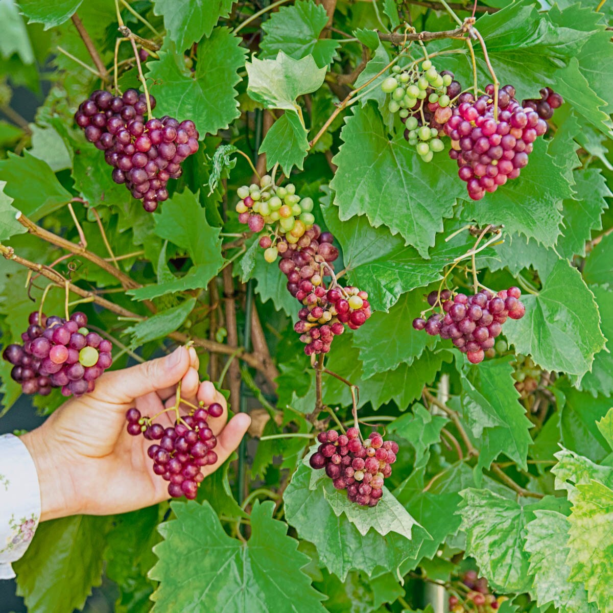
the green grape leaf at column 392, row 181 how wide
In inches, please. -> 3.9
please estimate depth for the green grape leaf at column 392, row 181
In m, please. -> 0.701
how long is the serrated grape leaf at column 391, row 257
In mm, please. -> 122
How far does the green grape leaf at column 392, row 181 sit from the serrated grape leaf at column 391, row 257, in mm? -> 55
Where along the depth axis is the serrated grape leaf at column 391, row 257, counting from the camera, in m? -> 0.709
